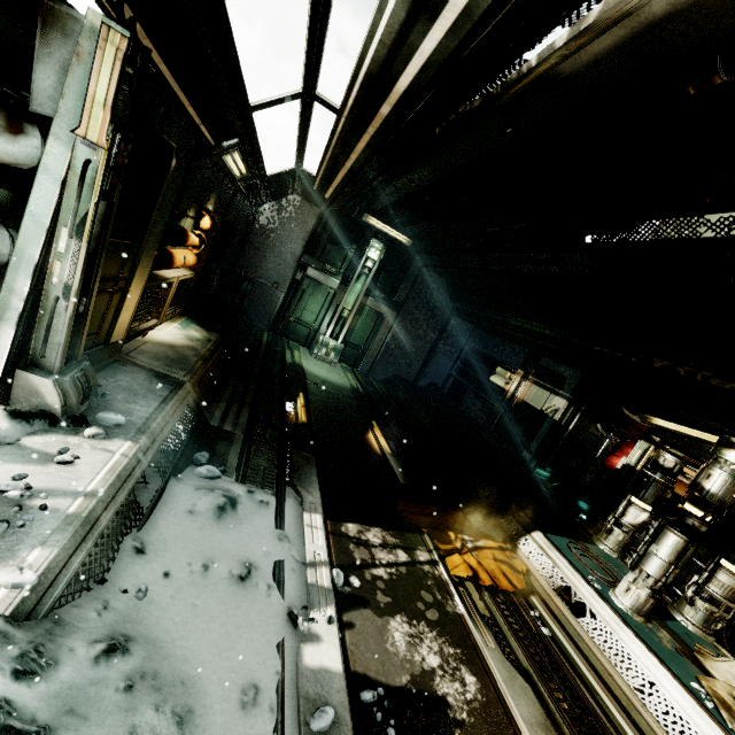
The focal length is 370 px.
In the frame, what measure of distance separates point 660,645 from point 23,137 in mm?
7325

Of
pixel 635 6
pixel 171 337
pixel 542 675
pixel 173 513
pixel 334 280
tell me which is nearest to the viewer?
pixel 635 6

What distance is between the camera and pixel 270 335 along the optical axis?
1115 centimetres

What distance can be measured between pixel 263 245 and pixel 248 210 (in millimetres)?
1069

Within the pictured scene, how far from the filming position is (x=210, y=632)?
2352 millimetres

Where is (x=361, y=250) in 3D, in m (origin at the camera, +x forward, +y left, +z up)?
(11.48, 0.20, 3.64)

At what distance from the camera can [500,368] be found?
10930 mm

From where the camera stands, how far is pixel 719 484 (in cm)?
412

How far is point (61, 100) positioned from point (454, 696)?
4.90m

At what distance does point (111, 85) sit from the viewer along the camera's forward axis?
82.6 inches

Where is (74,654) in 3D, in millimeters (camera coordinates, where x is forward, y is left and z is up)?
(1678, 1340, -1308)

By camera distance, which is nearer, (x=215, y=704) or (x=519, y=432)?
(x=215, y=704)

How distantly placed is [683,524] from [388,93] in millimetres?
5599

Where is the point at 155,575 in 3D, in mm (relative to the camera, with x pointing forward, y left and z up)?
(2457, 1417, -1394)

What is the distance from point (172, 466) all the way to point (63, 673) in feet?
6.60

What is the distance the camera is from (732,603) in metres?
3.75

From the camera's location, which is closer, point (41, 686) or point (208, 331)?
point (41, 686)

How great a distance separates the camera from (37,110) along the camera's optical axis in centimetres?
235

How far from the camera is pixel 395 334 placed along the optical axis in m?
12.5

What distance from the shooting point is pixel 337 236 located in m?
11.2

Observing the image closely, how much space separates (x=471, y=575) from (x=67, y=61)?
5912 millimetres

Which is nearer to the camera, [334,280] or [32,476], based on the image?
[32,476]

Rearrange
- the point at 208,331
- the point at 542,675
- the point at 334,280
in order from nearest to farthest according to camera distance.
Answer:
1. the point at 542,675
2. the point at 208,331
3. the point at 334,280
